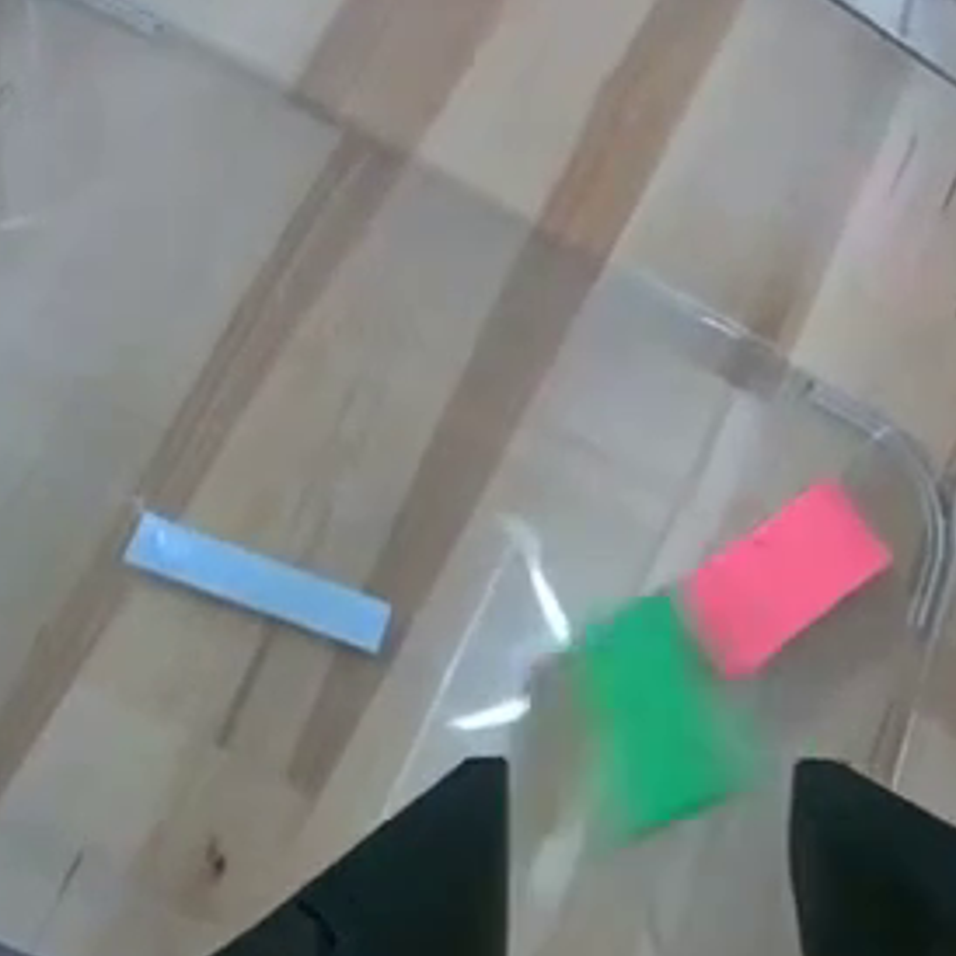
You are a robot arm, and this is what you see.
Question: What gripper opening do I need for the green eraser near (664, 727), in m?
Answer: 0.025 m.

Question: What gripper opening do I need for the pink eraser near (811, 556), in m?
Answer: 0.020 m.

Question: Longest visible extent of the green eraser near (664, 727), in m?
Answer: 0.038 m.

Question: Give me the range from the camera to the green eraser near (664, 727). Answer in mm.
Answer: 204 mm.

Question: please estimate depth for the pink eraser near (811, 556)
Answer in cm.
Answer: 21.7 cm.

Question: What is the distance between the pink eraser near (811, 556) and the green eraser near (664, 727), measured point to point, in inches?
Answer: 1.8 in.

